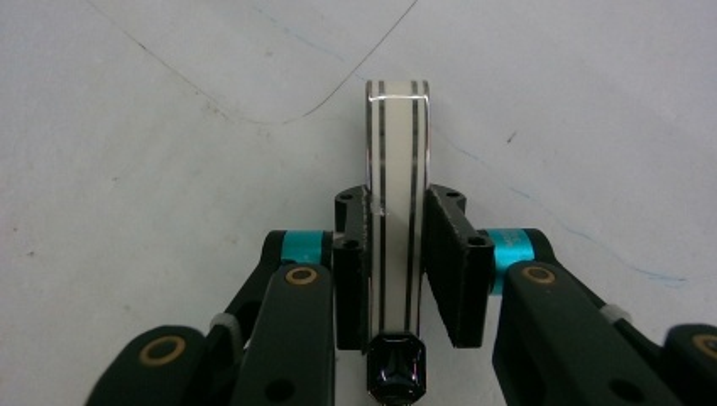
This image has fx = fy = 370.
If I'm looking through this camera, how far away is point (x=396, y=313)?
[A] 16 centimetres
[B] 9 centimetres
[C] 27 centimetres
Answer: B
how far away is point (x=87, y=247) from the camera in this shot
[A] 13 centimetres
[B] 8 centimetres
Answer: A
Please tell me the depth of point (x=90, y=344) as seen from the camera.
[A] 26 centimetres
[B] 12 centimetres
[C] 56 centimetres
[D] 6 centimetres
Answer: B
